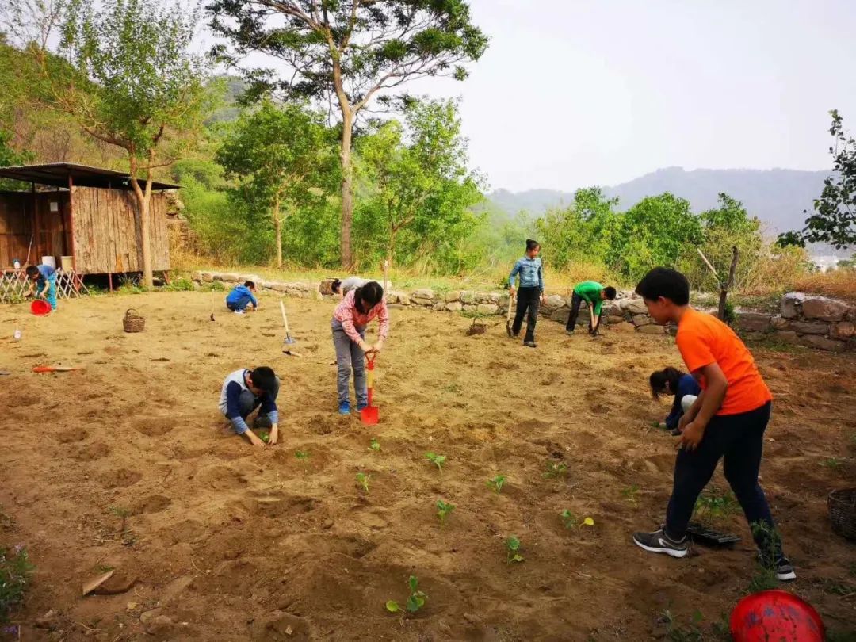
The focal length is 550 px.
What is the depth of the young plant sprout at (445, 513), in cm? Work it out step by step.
Opposite edges: (443, 500), (443, 524)
Actual size ≈ 16.2 cm
Size in pixels = 524 - 500 = 24 px
Distance from the camera = focal length · actual size / size in pixels = 550 · 16.2 / 24 = 371.2 cm
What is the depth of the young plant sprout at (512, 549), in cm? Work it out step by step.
Opposite edges: (511, 535), (516, 563)
Actual size ≈ 16.1 cm
Size in pixels = √((516 - 511)² + (563 - 535)²) = 28 px
Distance from the camera = focal length · actual size / size in pixels = 550 · 16.1 / 28 = 316.2 cm
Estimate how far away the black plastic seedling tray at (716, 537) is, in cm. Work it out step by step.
Opposite edges: (687, 529), (735, 545)
Actual size ≈ 29.9 cm
Size in pixels = √((735 - 687)² + (545 - 529)²) = 51 px
Distance from the camera = focal length · actual size / size in pixels = 550 · 29.9 / 51 = 322.5 cm
